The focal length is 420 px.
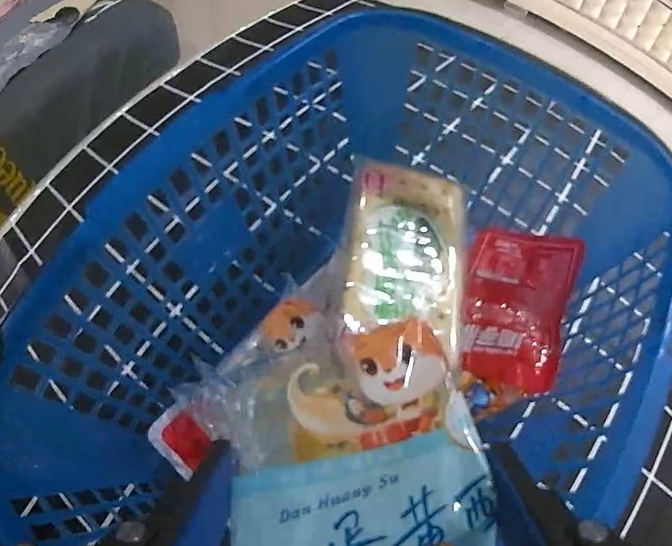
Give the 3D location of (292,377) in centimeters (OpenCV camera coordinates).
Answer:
(-1.2, 2.8, 11.1)

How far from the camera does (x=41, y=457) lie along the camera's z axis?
109mm

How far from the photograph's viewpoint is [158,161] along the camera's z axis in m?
0.125

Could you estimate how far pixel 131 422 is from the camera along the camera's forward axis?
0.174 metres

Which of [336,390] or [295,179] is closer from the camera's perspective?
[336,390]

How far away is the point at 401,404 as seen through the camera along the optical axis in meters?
0.102

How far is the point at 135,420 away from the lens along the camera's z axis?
171 millimetres

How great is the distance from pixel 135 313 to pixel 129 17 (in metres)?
0.534

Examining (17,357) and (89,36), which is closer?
(17,357)

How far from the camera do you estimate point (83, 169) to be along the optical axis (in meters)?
0.294

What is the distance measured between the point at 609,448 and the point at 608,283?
0.310 feet

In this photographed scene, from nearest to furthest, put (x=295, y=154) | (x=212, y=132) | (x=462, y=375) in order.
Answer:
(x=212, y=132) < (x=462, y=375) < (x=295, y=154)

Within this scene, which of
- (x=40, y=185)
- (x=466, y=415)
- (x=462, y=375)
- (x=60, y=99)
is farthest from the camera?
(x=60, y=99)

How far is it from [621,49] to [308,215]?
4.603 ft

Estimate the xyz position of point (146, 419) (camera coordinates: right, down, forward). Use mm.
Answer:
(-92, 67, 175)

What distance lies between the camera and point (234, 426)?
0.105 meters

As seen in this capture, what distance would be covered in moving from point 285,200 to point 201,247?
54 mm

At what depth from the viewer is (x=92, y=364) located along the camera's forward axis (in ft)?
0.441

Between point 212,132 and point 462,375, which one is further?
point 462,375

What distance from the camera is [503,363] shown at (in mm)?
161

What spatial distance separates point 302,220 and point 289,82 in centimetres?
8.8

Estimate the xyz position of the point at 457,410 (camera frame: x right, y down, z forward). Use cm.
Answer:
(3.1, 3.5, 10.0)

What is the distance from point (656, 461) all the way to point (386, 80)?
10.47 inches
